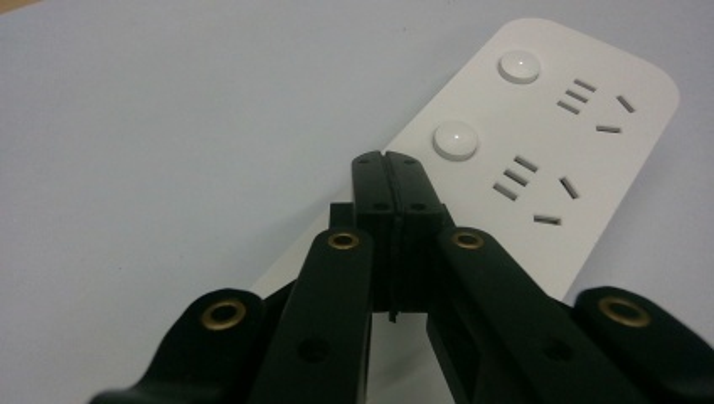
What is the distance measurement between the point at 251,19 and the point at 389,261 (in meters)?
0.178

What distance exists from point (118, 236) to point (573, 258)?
0.536ft

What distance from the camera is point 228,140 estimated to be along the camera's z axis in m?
0.165

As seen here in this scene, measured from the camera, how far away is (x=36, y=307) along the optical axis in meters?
0.135

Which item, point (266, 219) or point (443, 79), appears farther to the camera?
point (443, 79)

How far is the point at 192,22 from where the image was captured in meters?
0.204

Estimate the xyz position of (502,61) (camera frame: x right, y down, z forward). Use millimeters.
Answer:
(54, -52, 135)

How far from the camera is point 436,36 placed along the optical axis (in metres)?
0.190

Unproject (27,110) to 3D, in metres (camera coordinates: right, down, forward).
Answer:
(-0.164, -0.046, 0.180)

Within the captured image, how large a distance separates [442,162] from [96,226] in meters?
0.140

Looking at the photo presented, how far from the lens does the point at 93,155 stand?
0.165 m

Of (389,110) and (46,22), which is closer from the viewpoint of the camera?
(389,110)

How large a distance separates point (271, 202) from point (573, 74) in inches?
4.90

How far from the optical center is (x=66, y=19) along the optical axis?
0.211 m

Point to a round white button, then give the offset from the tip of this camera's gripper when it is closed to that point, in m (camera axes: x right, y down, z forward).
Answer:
[455, 140], offset (0.028, -0.016, 0.013)

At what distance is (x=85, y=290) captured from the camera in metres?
0.137

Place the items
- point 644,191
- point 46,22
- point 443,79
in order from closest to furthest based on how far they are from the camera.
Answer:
point 644,191 < point 443,79 < point 46,22

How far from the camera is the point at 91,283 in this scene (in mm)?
138
